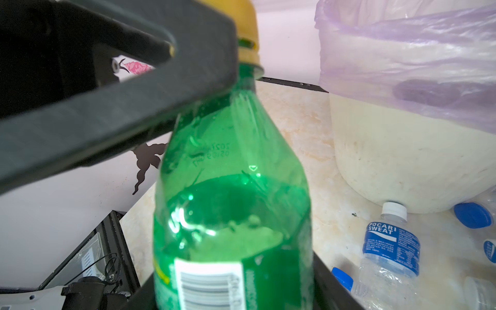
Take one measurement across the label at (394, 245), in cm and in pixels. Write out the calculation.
True size ≈ 4.5 cm
Edge pixels: (389, 259), (402, 228)
Apparent size = √((402 - 389)² + (259 - 228)²) = 34 px
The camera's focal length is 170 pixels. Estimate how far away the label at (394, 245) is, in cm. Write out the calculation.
Distance from the camera = focal length × true size / apparent size = 170 × 4.5 / 34 = 22.5 cm
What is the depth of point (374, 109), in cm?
18.3
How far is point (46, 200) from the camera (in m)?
0.488
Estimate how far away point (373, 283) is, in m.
0.273
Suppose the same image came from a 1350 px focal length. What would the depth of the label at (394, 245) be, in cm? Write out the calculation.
Distance from the camera = focal length × true size / apparent size = 1350 × 4.5 / 34 = 178.7 cm
